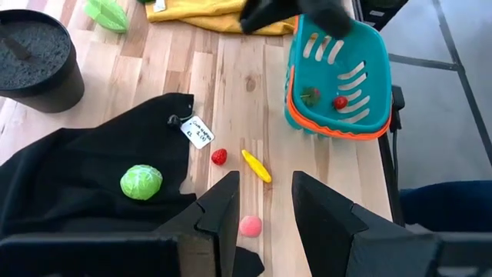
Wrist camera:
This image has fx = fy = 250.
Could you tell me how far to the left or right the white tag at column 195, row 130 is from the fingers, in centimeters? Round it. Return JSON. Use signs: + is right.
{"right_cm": -10}

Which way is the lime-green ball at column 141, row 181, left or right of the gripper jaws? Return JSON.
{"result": "left"}

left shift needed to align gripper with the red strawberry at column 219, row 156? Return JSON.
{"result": true}

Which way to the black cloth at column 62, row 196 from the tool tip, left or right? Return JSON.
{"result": "left"}

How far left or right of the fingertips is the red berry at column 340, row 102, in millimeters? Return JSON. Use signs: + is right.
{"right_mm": 164}

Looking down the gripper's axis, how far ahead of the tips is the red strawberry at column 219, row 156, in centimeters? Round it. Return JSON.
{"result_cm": 26}

